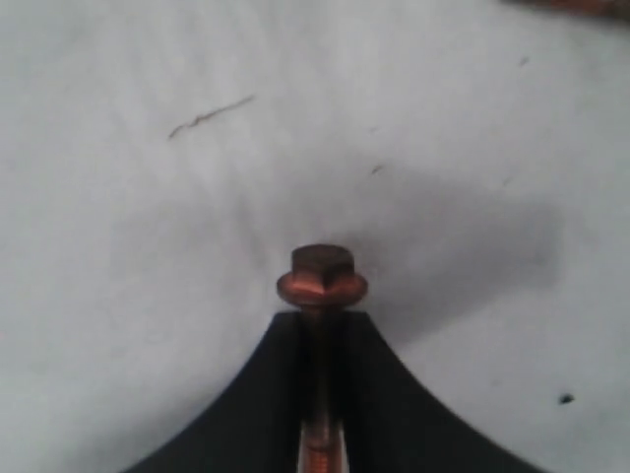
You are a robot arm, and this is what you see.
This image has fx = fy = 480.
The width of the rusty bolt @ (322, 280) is 1.8 cm.
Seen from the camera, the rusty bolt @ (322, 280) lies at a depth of 10.6 cm.
